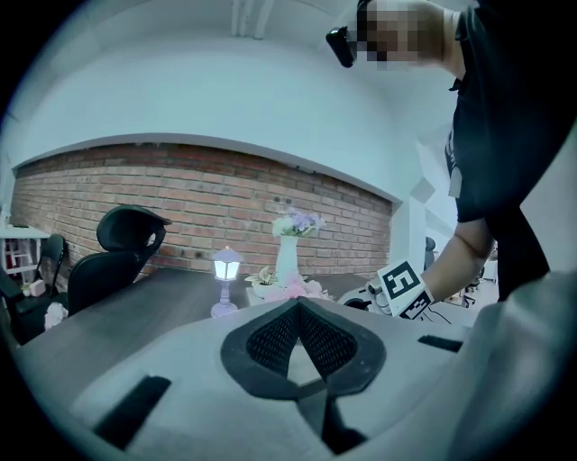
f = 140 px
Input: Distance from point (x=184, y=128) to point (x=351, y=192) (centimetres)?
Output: From point (x=351, y=192) to point (x=184, y=128) it is 112.2 centimetres.
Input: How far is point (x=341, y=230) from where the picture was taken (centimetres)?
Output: From the lens, point (x=341, y=230) is about 92.5 centimetres away.
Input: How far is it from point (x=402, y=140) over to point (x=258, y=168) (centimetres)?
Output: Point (x=402, y=140) and point (x=258, y=168) sit about 145.1 centimetres from each other.
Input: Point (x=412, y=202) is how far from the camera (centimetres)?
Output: Point (x=412, y=202) lies at roughly 100.6 centimetres from the camera.
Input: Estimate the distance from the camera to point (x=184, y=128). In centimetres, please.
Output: The camera sees point (x=184, y=128) at a depth of 47.1 centimetres.
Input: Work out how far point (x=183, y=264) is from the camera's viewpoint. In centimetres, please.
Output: The scene depth at point (x=183, y=264) is 58.5 centimetres.
